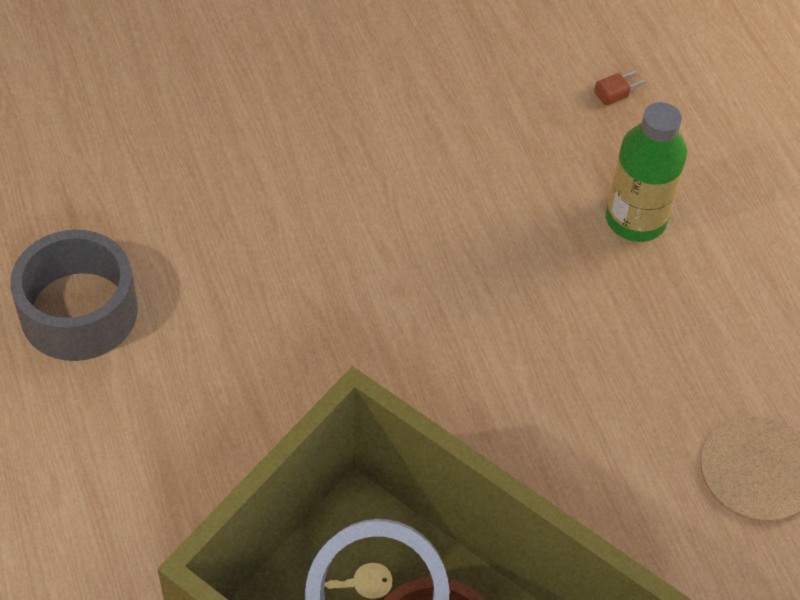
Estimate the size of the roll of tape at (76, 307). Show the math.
Physical span ≈ 10.4 cm
Opposite edges: (60, 231), (88, 358)
Span in the image = sqrt((88 - 60)^2 + (358 - 231)^2) = 130 px
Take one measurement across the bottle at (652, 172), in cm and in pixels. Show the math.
Physical span ≈ 5.1 cm
Opposite edges: (617, 164), (679, 179)
Span in the image = sqrt((679 - 617)^2 + (179 - 164)^2) = 64 px
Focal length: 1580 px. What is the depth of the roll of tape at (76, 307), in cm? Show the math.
Depth = focal length * physical span / span in the image = 1580 * 10.4 / 130 = 126.4 cm
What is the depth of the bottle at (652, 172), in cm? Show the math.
Depth = focal length * physical span / span in the image = 1580 * 5.1 / 64 = 125.9 cm
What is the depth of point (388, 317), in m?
1.284
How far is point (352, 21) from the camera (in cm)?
147.0
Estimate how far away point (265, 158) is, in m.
1.374
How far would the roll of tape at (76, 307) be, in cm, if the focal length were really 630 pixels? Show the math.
Depth = focal length * physical span / span in the image = 630 * 10.4 / 130 = 50.4 cm
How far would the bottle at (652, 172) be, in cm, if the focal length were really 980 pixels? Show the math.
Depth = focal length * physical span / span in the image = 980 * 5.1 / 64 = 78.1 cm
